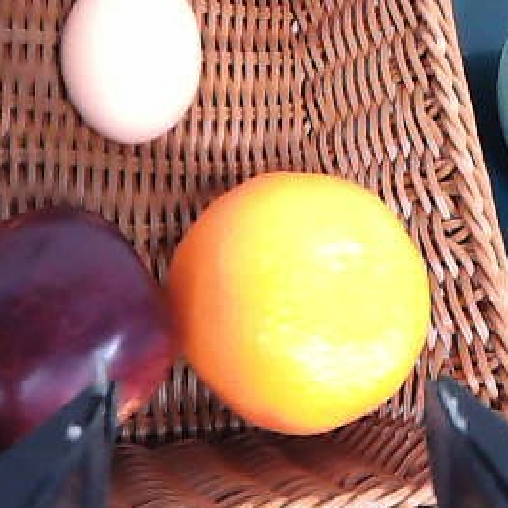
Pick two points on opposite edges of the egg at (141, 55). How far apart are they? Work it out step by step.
Physical size ≈ 4.3 cm
Endpoints: (62, 55), (200, 55)
Apparent size = 200 − 62 = 138 px
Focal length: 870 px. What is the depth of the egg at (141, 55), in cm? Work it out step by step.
Depth = focal length × physical size ÷ apparent size = 870 × 4.3 ÷ 138 = 27.1 cm
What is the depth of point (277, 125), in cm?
32.5
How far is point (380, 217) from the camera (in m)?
0.254
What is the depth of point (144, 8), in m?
0.272
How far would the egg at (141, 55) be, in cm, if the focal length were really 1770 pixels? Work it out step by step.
Depth = focal length × physical size ÷ apparent size = 1770 × 4.3 ÷ 138 = 55.2 cm
